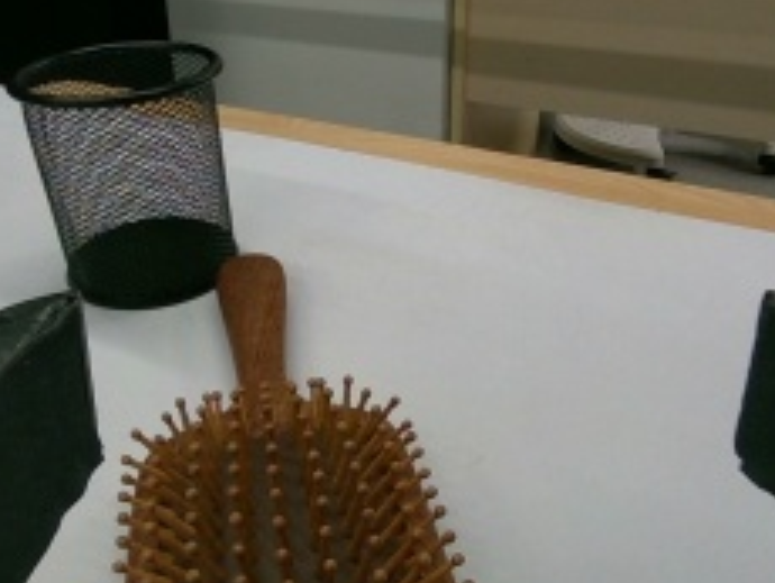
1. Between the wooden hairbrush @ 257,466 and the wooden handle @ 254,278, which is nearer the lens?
wooden hairbrush
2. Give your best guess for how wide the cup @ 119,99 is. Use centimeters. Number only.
7.7
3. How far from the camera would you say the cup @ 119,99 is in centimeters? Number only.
28.1
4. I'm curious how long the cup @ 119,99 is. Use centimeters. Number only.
12.8
